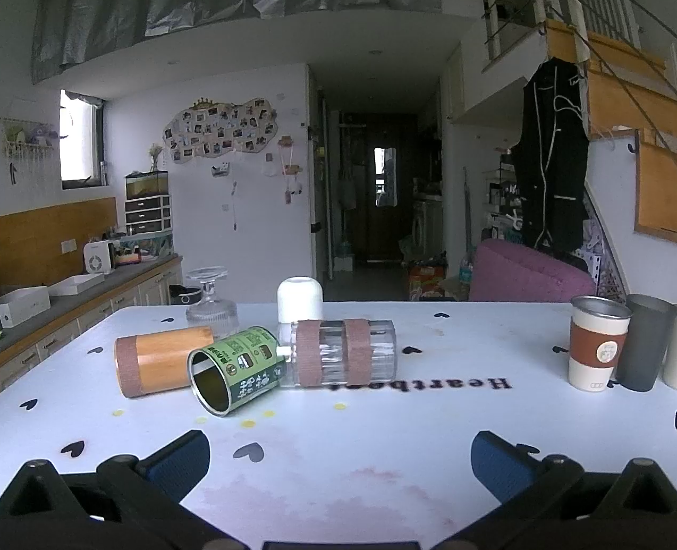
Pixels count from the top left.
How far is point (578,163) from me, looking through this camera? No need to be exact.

1.0m

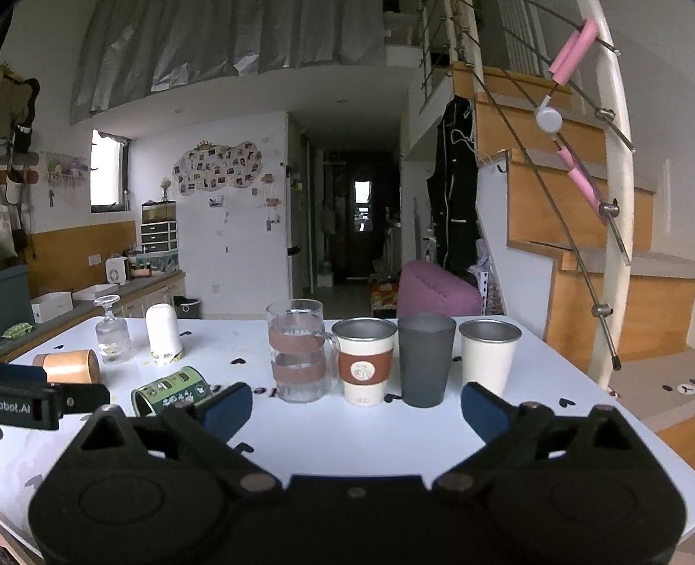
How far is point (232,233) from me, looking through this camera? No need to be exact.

3.0m

